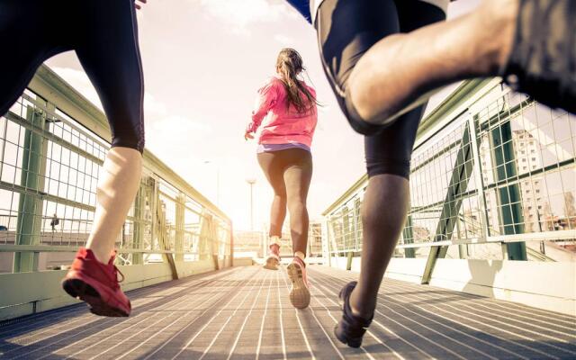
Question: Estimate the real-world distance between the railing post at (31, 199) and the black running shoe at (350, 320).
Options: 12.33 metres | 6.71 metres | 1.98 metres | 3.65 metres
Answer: 1.98 metres

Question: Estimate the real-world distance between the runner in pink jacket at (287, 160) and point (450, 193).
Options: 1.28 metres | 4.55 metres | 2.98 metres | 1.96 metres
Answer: 1.28 metres

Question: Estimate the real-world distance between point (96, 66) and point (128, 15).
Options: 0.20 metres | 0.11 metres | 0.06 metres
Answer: 0.20 metres

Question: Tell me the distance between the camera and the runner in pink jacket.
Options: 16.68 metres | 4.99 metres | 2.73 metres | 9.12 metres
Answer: 2.73 metres

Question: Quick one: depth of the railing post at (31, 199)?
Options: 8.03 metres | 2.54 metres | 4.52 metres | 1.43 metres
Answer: 2.54 metres

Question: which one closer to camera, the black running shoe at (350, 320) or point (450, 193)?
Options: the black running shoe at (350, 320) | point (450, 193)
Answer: the black running shoe at (350, 320)

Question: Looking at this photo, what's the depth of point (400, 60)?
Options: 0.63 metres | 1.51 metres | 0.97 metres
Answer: 0.97 metres

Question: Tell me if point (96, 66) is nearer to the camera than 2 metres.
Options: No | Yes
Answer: Yes

